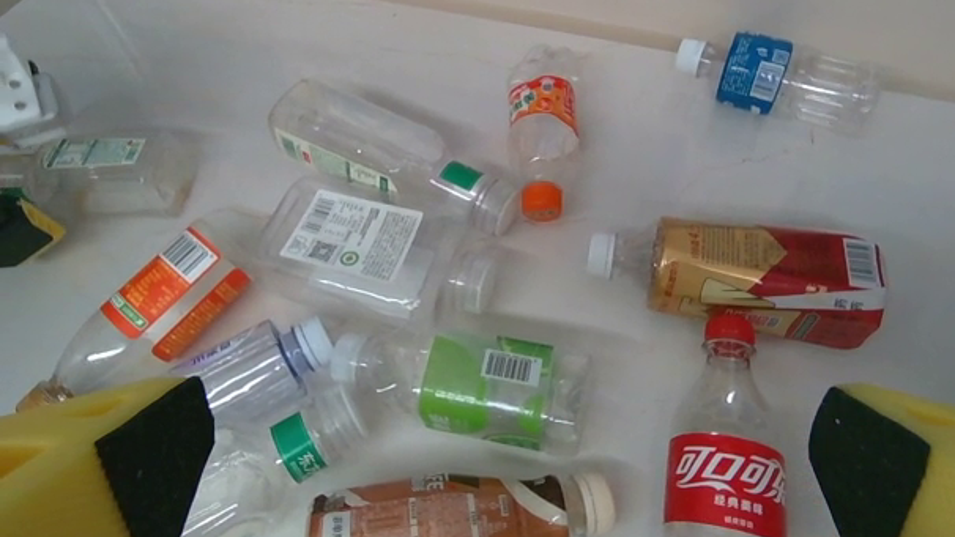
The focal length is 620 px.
**Question:** Which way do you tap the red-labelled cola bottle at 719,473, left or right in this view, to close the gap between it and the green-labelled bottle at 497,380?
**Answer:** left

**Question:** To keep the red-labelled cola bottle at 719,473 in the shot while discarding one half, right or left, which half goes?
**Answer:** left

